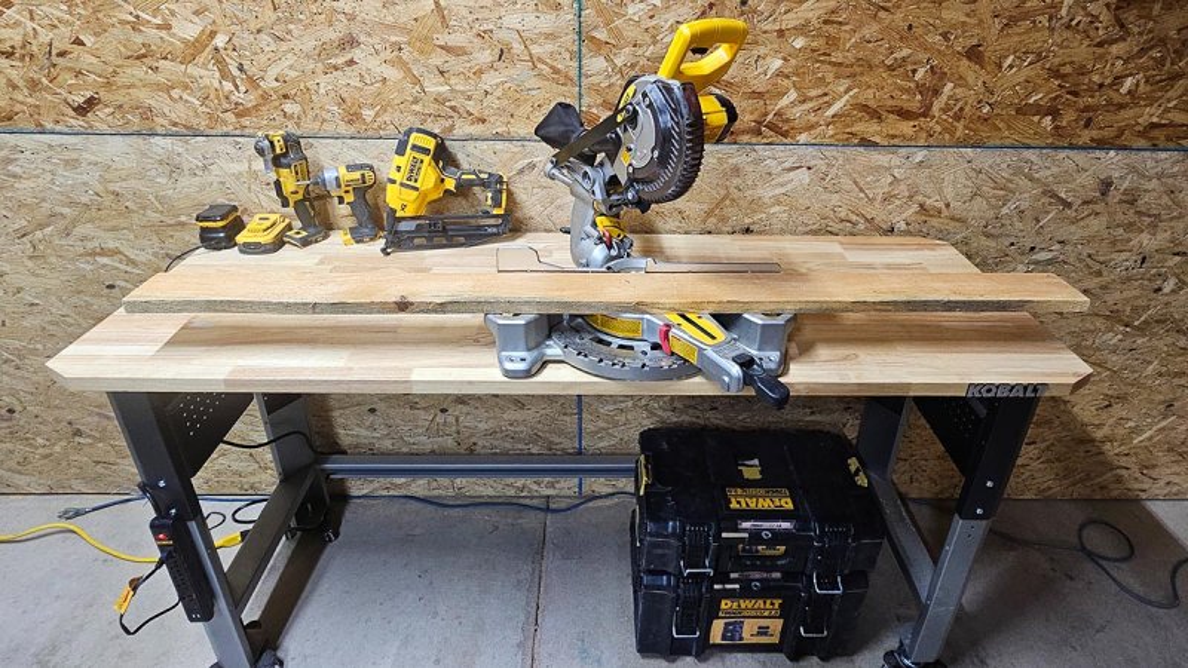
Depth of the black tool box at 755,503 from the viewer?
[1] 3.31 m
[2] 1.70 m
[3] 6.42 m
2
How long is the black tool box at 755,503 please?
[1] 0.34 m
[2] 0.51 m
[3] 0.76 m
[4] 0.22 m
2
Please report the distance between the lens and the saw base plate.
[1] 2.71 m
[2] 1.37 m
2
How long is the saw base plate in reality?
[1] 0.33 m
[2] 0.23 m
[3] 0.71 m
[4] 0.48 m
4
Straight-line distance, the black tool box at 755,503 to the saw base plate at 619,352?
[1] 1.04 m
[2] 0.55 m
2
